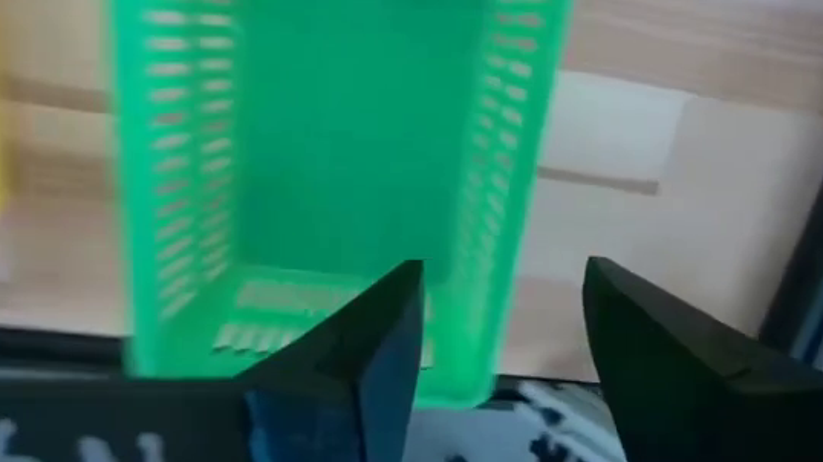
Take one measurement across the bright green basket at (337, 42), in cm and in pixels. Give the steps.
Real size ≈ 12.2 cm
Edges: (121, 162), (534, 162)
Apparent size = 534 - 121 = 413 px
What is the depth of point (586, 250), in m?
0.227
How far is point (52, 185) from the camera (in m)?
0.190
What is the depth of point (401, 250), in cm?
21.3
